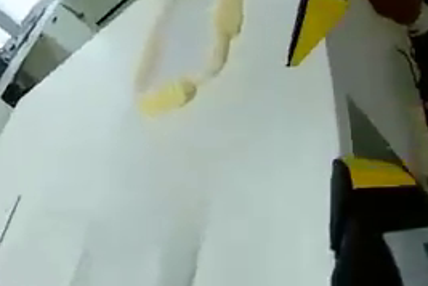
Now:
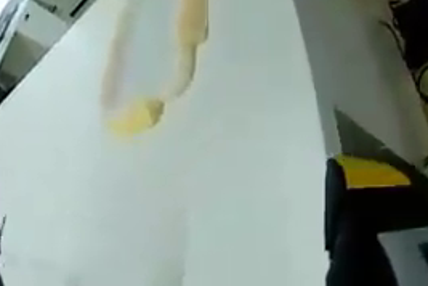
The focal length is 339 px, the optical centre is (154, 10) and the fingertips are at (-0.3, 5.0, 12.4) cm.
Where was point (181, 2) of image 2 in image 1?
[219, 0]
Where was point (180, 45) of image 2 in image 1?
[216, 34]
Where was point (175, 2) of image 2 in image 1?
[213, 0]
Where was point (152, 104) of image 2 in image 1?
[185, 85]
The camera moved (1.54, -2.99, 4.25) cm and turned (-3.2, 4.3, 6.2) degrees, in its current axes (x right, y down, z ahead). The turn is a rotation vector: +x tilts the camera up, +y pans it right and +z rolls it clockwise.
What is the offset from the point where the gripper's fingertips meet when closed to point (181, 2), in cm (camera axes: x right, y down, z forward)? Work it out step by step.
Match in image 1: (219, 0)
Lens distortion: small
Corrected for the turn = (219, 0) rotated by (3.2, -4.3, -6.2) degrees = (191, -24)
Disparity in y = -24 - 2 = -26 px
Pixels from centre = -24 - 10 = -34 px
Depth = (focal length · move down - pixels from centre · move ahead) / disparity = (339 · (-2.99) - (-34) · 4.25) / (-26) = (-1013.61 - (-144.5)) / (-26) = -869.11 / (-26) = 33.4 cm
Right of the camera = (x - centre x) · depth / focal length = (181 - 154) · 33.4 / 339 = 2.7 cm
Down from the camera = (y - centre y) · depth / focal length = (2 - 10) · 33.4 / 339 = -0.8 cm
Offset = (right, down, depth) - fingertips = (2.7, -0.8, 33.4) - (-0.3, 5.0, 12.4) = (3.0, -5.8, 21.0) cm
Between the fingers? no
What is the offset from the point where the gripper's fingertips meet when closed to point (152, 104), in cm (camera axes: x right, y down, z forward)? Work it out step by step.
Match in image 1: (185, 85)
Lens distortion: small
Corrected for the turn = (185, 85) rotated by (3.2, -4.3, -6.2) degrees = (166, 63)
Disparity in y = 63 - 104 = -41 px
Pixels from centre = 63 - 10 = 53 px
Depth = (focal length · move down - pixels from centre · move ahead) / disparity = (339 · (-2.99) - 53 · 4.25) / (-41) = (-1013.61 - 225.25) / (-41) = -1238.86 / (-41) = 30.2 cm
Right of the camera ≈ -0.2 cm
Down from the camera ≈ 8.7 cm
Offset = (right, down, depth) - fingertips = (-0.2, 8.7, 30.2) - (-0.3, 5.0, 12.4) = (0.1, 3.7, 17.8) cm
Between the fingers? no
